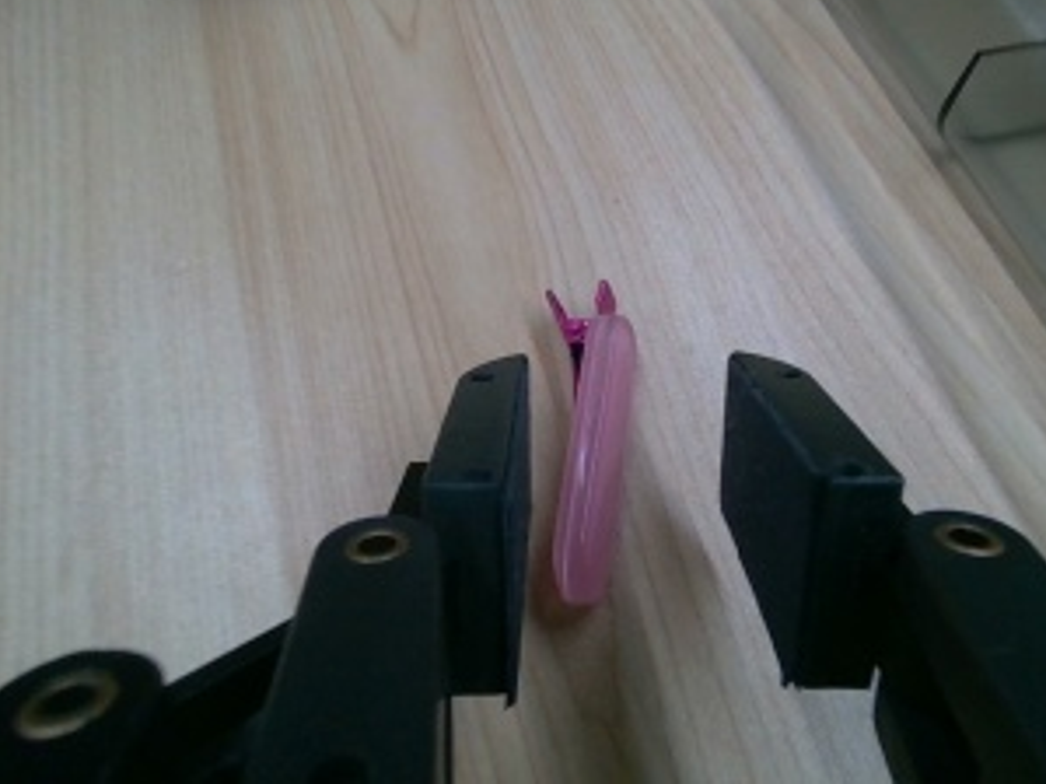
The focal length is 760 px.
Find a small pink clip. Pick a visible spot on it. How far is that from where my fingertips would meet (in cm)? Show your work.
Where the fingertips would meet: pixel (625, 408), depth: about 11.2 cm
Small pink clip: pixel (599, 337), depth: about 12.6 cm
Forward = object depth - fingertip depth = 12.6 - 11.2 = 1.4 cm
Right of the fingertips: about -0.3 cm
Down from the fingertips: about -1.1 cm
Distance = sqrt(forward^2 + right^2 + down^2) = sqrt(1.4^2 + (-0.3)^2 + (-1.1)^2) = 1.8 cm
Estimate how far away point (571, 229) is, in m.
0.15
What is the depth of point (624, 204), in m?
0.15
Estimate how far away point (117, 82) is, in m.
0.16
